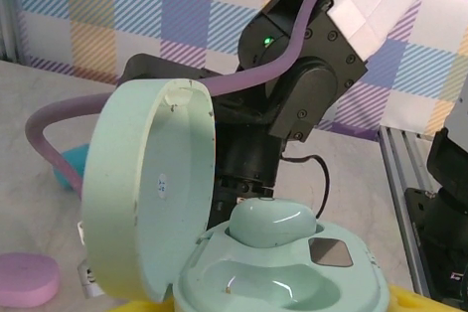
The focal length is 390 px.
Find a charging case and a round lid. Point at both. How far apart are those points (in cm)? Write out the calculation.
Charging case: pixel (280, 293), depth ≈ 6.8 cm
Round lid: pixel (170, 116), depth ≈ 7.5 cm
Difference across the image ≈ 3.8 cm
Depth difference = 7.5 - 6.8 = 0.7 cm
Straight-line distance = √(difference across the image² + depth difference²) = √(3.8² + 0.7²) = 3.9 cm
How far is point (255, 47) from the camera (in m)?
0.268
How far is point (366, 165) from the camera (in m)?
0.618
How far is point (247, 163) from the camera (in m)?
0.276
